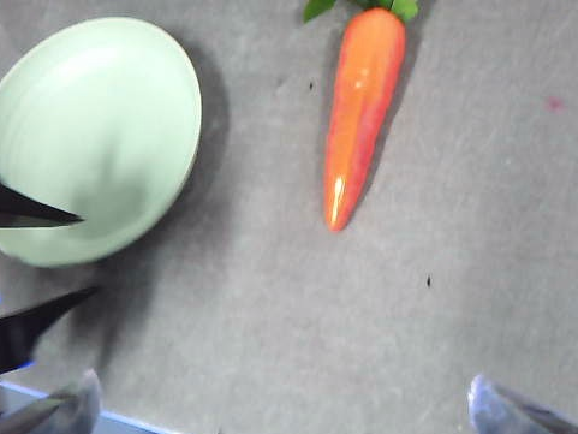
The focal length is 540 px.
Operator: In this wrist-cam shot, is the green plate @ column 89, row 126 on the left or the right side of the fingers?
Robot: left
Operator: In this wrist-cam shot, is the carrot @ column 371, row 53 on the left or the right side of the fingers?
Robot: right
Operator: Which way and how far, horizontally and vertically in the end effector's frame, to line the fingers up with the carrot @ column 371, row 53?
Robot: right 0.052 meters, up 0.085 meters
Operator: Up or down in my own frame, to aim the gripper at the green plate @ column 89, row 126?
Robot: up
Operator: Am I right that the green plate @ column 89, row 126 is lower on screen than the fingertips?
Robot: nope
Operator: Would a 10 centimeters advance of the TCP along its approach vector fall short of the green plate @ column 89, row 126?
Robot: yep
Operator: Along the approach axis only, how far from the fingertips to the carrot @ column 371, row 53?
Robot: about 0.250 meters
